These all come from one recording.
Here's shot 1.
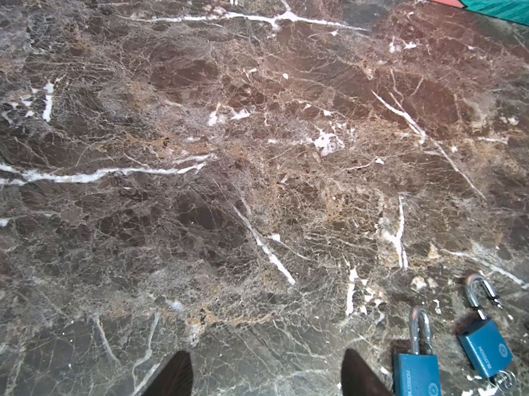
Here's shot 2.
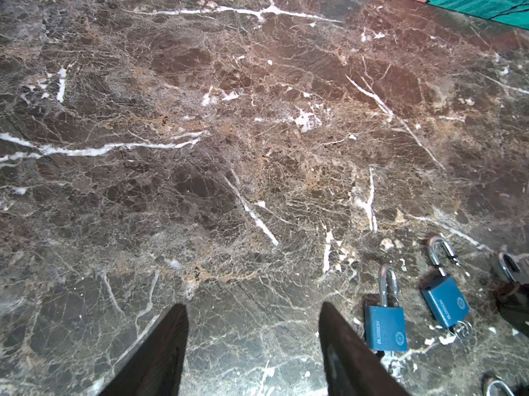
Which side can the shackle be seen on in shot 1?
Right
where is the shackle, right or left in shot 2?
Right
